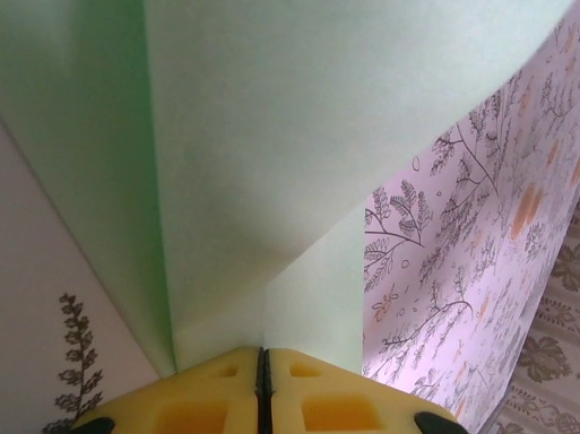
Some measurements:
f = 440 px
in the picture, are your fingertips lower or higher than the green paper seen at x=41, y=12 lower
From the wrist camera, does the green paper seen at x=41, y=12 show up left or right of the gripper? left
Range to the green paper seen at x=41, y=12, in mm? 45 millimetres
